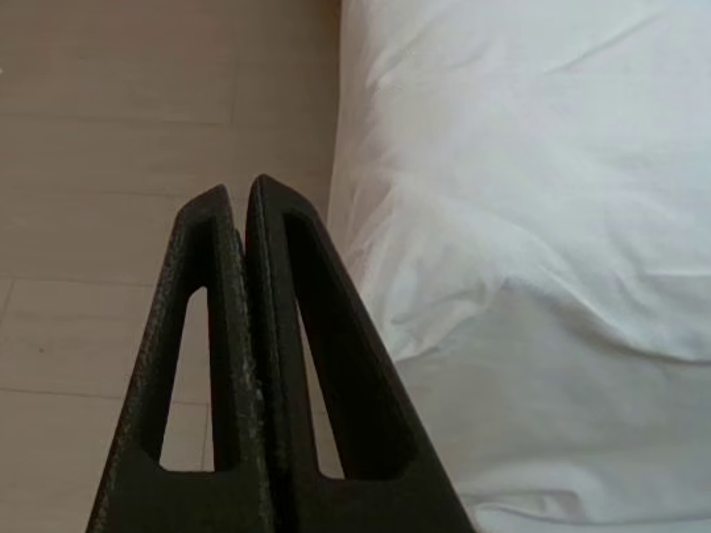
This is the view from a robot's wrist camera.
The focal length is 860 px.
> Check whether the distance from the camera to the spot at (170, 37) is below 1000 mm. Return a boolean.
False
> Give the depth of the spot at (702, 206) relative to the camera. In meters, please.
I'd estimate 0.546 m.
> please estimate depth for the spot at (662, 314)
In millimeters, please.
It's 548 mm away.
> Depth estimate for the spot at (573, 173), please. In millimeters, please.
547 mm, roughly.
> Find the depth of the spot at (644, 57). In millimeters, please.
Its depth is about 623 mm.
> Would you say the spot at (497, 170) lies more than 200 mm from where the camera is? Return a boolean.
True
